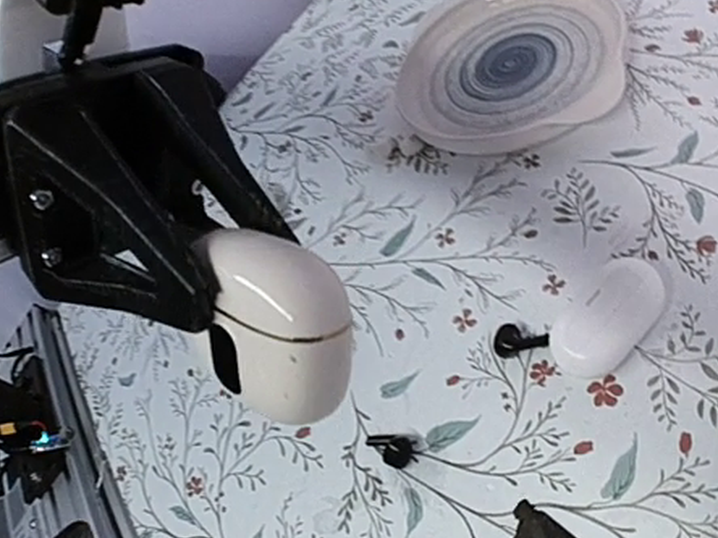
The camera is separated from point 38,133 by 12.5 centimeters.
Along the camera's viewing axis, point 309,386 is 12.0 centimeters out.
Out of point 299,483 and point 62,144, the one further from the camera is point 299,483.
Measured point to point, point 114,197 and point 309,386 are 6.6 centimeters apart.
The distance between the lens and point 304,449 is 32.1 centimeters.
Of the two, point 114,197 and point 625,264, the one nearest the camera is point 114,197.
